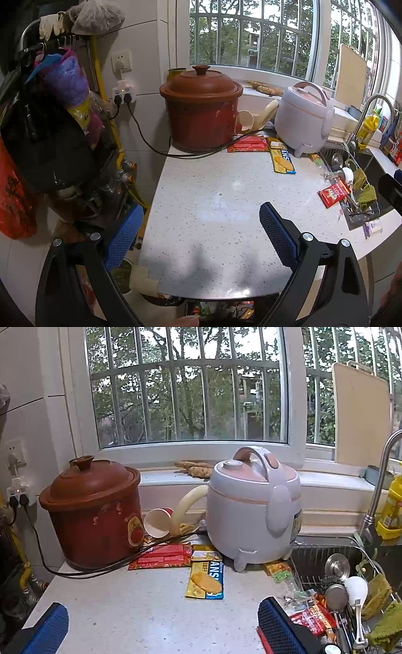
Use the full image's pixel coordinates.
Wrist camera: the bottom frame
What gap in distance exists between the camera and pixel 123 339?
714 mm

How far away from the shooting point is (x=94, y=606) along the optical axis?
1.211 ft

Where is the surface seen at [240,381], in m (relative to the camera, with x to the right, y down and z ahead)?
(0.148, -0.389, 0.766)

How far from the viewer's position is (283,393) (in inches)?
27.85

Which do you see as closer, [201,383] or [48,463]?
[48,463]

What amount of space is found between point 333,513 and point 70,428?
0.844 meters

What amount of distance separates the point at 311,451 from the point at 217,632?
0.652 metres

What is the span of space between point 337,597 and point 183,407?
0.743m

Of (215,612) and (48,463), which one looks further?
(48,463)

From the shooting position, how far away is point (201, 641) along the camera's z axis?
31.2 centimetres

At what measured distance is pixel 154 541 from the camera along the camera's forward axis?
0.558 metres

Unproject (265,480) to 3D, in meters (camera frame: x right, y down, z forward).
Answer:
(0.116, -0.021, 0.413)

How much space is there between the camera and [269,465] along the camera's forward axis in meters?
0.413

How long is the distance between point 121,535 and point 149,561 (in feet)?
0.297

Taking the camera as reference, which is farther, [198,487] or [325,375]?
[325,375]

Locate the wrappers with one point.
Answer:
(206,581)

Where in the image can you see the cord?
(100, 571)

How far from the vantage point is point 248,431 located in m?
0.827

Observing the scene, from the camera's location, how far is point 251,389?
2.538ft
